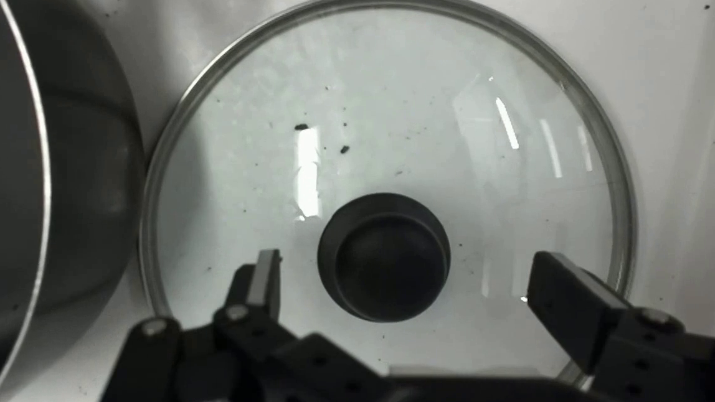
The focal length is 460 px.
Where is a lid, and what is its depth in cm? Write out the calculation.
Pixel: (389, 144)
Edges: (167, 127), (633, 233)
Apparent size = √((633 - 167)² + (233 - 127)²) = 478 px
Real size ≈ 24.5 cm
Distance = focal length · real size / apparent size = 460 · 24.5 / 478 = 23.6 cm
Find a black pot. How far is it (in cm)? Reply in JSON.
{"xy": [32, 160], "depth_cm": 24.7}
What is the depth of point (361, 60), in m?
0.230
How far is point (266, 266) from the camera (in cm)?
14.1
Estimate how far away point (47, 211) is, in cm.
13.8
